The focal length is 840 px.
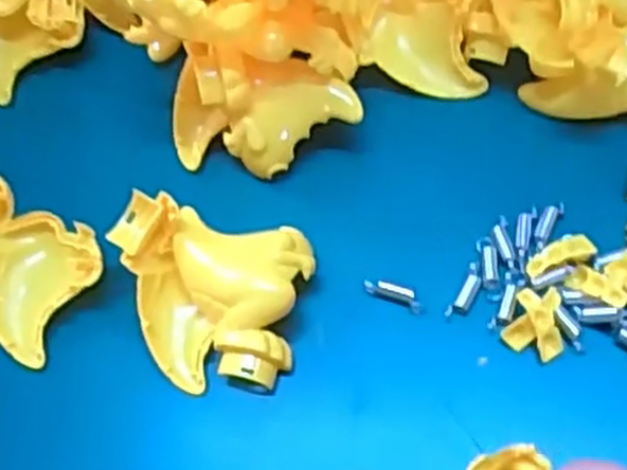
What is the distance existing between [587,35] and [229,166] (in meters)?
0.17

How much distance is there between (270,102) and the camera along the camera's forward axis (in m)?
0.37

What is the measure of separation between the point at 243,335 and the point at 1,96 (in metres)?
0.18

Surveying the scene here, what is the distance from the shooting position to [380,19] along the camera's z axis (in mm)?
394

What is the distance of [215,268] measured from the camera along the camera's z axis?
347 millimetres

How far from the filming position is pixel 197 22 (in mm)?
331

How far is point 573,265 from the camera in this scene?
1.126ft

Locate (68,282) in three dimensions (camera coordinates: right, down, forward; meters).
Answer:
(-0.100, 0.020, 0.357)

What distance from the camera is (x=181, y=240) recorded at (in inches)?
13.83

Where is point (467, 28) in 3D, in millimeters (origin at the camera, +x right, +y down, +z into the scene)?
(69, -92, 380)

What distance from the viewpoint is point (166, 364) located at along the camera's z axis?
344 mm

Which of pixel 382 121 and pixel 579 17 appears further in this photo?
pixel 382 121

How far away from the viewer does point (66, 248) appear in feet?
1.21

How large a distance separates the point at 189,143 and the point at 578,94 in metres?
0.18

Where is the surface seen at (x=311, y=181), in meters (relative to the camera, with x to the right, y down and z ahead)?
(0.000, -0.024, 0.385)

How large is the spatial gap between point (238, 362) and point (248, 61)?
0.407 ft

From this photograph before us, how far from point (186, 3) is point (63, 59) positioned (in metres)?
0.12

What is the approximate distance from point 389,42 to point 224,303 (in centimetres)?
14.6

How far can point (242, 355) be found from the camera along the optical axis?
13.20 inches
